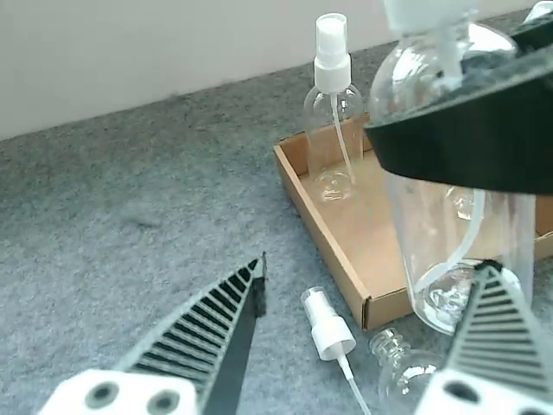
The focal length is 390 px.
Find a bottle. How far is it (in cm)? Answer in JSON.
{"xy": [333, 105], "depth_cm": 24.3}
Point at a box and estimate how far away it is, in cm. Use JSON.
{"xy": [354, 235], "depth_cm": 29.0}
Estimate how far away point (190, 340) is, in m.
0.094
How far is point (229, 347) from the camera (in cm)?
9.6
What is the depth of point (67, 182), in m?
0.374
